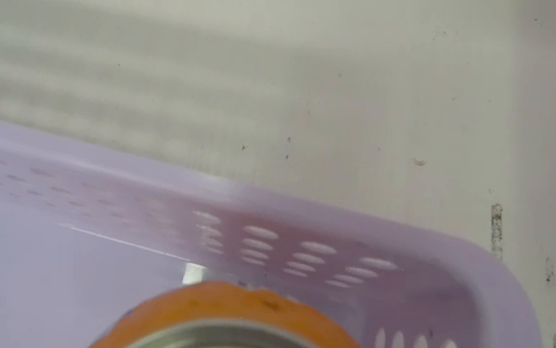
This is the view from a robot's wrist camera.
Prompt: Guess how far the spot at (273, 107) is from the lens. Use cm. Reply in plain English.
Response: The spot at (273, 107) sits 20.8 cm from the camera.

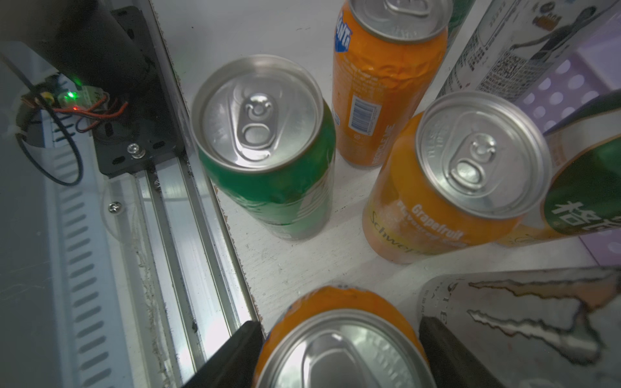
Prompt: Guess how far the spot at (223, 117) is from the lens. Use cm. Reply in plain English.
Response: The spot at (223, 117) sits 8.8 cm from the camera.

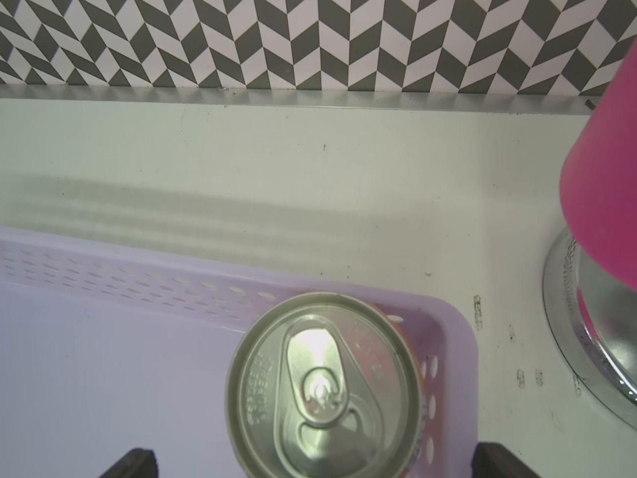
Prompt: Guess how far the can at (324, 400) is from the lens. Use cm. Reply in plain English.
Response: The can at (324, 400) sits 8.9 cm from the camera.

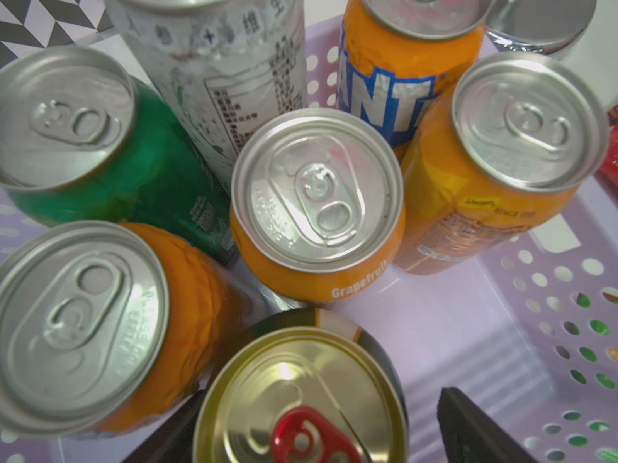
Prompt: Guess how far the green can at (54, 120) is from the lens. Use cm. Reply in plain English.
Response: The green can at (54, 120) sits 9.0 cm from the camera.

